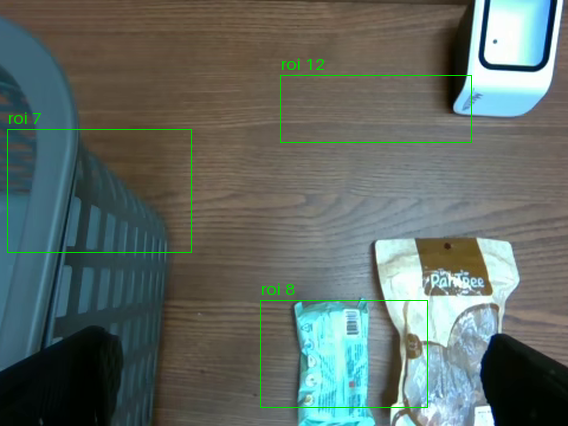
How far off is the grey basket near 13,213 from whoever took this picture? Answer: It's roughly 0.407 meters from the lens.
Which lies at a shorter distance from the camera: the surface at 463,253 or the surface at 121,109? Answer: Should be the surface at 463,253.
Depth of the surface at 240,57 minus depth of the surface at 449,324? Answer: 0.104 meters farther.
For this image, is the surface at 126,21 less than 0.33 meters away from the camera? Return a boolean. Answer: false
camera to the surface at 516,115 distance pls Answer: It's about 0.435 meters away.
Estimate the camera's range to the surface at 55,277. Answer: 0.137 meters or so.
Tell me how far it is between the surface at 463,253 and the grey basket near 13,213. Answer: Roughly 0.473 meters in a straight line.
